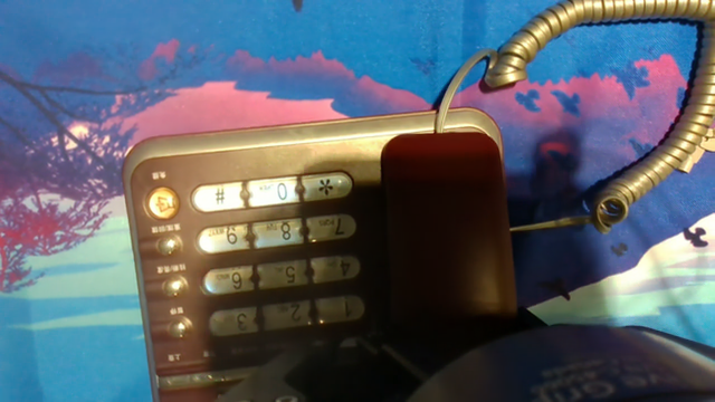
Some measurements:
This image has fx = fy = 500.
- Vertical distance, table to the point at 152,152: 0.9 in
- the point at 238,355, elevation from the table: 1.7 in
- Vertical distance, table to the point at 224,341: 1.6 in
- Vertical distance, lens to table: 9.8 in
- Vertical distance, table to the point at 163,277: 1.4 in
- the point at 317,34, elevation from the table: 0.0 in
